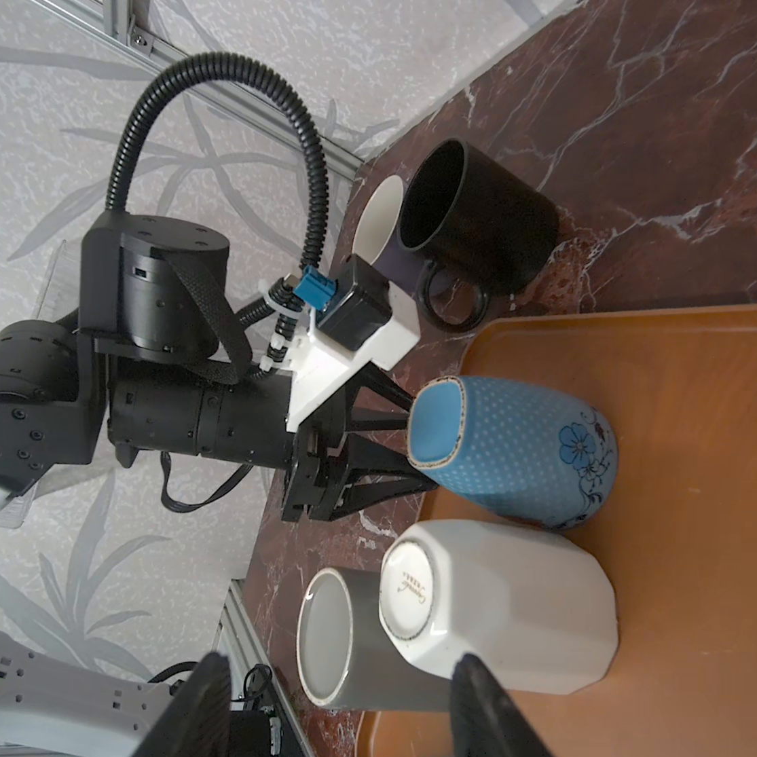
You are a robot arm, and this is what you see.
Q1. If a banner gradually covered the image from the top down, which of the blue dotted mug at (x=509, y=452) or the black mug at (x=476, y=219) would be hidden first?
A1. the black mug

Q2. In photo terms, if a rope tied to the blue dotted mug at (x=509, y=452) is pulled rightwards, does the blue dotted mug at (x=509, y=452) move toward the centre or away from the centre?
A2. away from the centre

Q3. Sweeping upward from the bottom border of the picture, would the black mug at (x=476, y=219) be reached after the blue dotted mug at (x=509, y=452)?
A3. yes

